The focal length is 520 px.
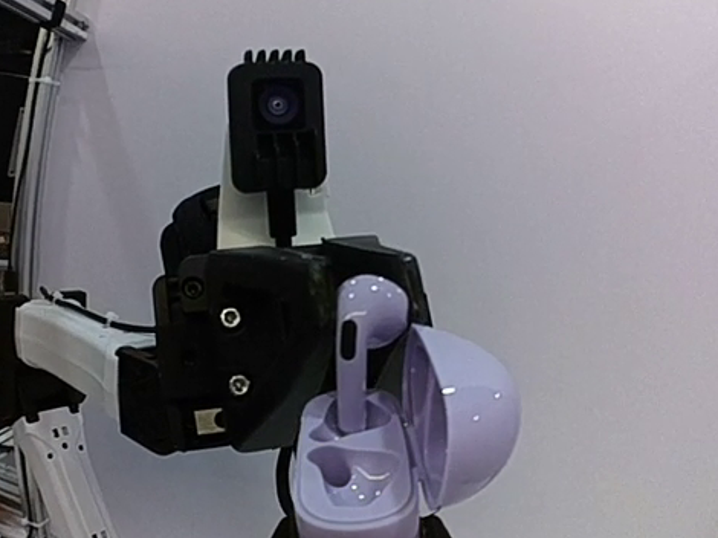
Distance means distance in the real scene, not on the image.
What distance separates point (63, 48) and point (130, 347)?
1.589 ft

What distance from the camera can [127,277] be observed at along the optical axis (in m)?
0.590

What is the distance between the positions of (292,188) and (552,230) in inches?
17.31

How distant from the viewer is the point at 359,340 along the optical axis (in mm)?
101

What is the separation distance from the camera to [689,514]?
579 mm

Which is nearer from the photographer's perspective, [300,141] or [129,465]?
[300,141]

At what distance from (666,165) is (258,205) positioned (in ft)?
1.778

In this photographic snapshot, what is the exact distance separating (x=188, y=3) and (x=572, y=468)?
0.742 m

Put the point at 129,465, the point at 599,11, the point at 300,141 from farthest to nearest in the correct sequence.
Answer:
the point at 129,465 → the point at 599,11 → the point at 300,141

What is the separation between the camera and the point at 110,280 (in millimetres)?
592

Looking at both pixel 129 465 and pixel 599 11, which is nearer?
pixel 599 11

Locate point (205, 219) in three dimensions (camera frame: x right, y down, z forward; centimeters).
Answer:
(-7.8, -2.5, 25.7)

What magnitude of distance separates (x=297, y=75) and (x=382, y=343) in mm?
120

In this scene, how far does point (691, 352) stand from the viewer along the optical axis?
1.837 feet

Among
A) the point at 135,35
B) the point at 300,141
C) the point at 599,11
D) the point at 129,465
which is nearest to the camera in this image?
the point at 300,141

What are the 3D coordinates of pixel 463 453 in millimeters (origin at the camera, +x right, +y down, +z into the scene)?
(15, 27, 72)

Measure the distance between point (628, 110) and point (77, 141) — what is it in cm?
67.5

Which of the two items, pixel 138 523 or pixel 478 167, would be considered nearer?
pixel 478 167

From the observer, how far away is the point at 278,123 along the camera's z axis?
0.611ft

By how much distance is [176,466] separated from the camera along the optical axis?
0.612m

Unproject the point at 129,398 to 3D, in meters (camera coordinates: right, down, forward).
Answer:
(-0.140, 0.079, 0.290)

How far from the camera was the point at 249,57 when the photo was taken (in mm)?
181

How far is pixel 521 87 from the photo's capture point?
545 mm
